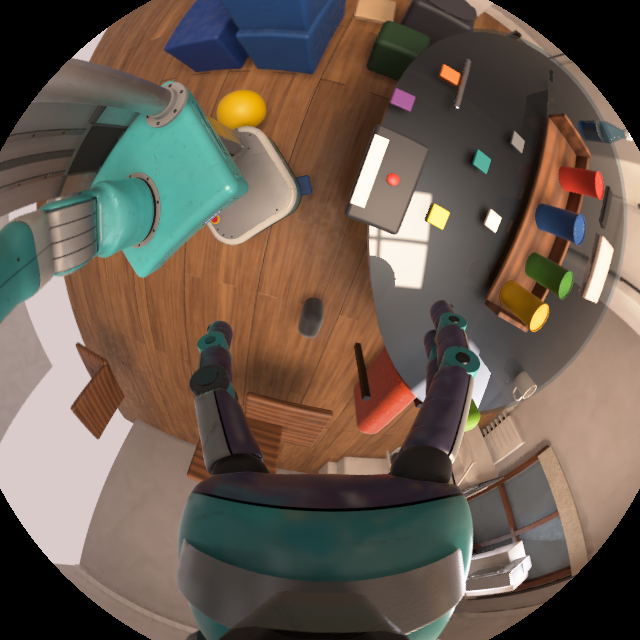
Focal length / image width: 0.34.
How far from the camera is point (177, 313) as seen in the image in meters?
1.367

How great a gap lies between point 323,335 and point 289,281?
427mm

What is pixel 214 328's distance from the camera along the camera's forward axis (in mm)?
110

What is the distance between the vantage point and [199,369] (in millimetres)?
81

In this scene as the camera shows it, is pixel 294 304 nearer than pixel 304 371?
Yes

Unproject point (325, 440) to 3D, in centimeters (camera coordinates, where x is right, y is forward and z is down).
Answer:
(6.2, 221.6, 136.8)

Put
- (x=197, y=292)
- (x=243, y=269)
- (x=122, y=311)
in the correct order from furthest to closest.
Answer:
(x=122, y=311)
(x=197, y=292)
(x=243, y=269)

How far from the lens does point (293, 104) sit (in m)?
0.701

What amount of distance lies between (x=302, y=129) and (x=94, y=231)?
1.048 meters

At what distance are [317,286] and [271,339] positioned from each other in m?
0.502

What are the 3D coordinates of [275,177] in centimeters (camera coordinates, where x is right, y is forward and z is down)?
(-17.7, 72.7, -56.7)

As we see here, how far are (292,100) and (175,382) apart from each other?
96.13 inches

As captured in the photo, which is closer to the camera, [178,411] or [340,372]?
[340,372]

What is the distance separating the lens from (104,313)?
4.552 feet

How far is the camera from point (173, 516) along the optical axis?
1581mm

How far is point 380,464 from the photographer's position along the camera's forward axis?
242.7cm

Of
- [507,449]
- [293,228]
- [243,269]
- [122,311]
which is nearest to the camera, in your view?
[293,228]

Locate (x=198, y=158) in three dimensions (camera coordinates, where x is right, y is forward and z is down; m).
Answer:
(-0.185, 0.231, -0.246)

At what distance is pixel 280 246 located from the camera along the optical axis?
1124 millimetres

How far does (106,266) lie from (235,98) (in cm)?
161.3

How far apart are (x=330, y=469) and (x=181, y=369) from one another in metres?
2.253

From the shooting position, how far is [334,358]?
5.034 ft

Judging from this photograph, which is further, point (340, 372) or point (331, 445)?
point (331, 445)
